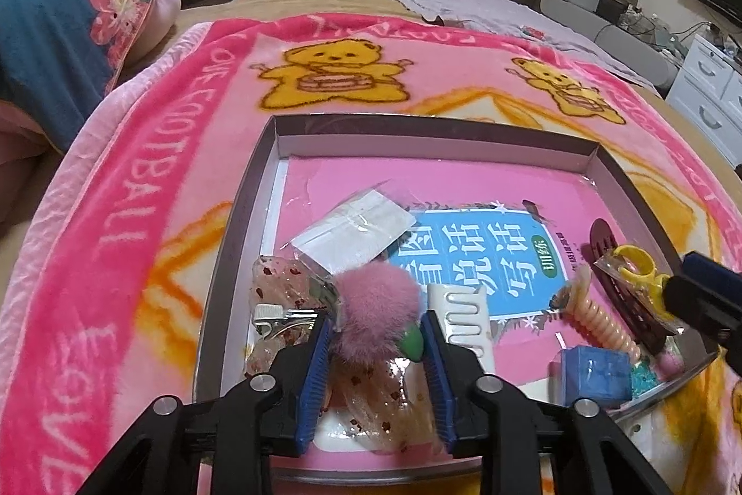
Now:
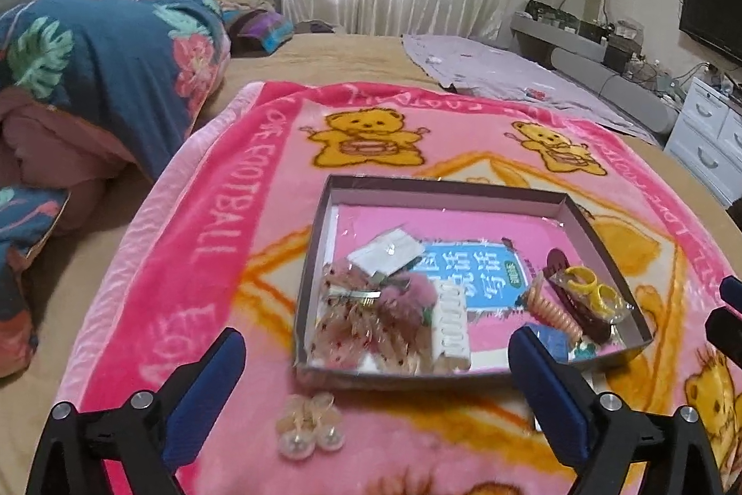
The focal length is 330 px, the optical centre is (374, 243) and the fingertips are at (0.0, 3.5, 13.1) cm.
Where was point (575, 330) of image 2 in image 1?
[630, 345]
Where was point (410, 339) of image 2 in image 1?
[395, 385]
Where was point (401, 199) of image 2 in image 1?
[377, 146]
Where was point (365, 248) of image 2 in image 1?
[322, 225]
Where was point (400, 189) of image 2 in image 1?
[376, 131]
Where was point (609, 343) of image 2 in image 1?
[664, 352]
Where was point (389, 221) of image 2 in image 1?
[361, 179]
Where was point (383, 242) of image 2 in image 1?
[350, 212]
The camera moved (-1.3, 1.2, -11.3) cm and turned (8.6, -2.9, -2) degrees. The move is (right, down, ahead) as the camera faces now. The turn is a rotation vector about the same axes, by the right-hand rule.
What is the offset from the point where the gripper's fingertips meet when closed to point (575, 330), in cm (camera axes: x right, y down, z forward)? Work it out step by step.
Match in image 1: (630, 345)
Lens distortion: too large to triangulate
Depth by eye ≈ 24.1 cm
Right of the camera ≈ 17.6 cm
Down from the camera ≈ 7.6 cm
From the fingertips = (right, down, depth) - fingertips = (17.6, 7.6, 24.1) - (0.0, 3.5, 13.1) = (17.6, 4.1, 11.0) cm
Between the fingers? no
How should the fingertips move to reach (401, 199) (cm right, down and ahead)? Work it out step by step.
Match in image 1: (377, 146)
Lens distortion: small
Without the rotation = (377, 146) rotated by (-8.6, 2.9, 2) degrees = (396, 198)
Shift in x = 396 - 401 = -5 px, too small to triangulate
Depth by eye ≈ 37.4 cm
Right of the camera = (x - centre x) * depth / focal length = (401 - 374) * 37.4 / 330 = 3.1 cm
Down from the camera = (y - centre y) * depth / focal length = (199 - 243) * 37.4 / 330 = -5.0 cm
From the fingertips = (right, down, depth) - fingertips = (3.1, -5.0, 37.4) - (0.0, 3.5, 13.1) = (3.1, -8.5, 24.3) cm
Between the fingers? no
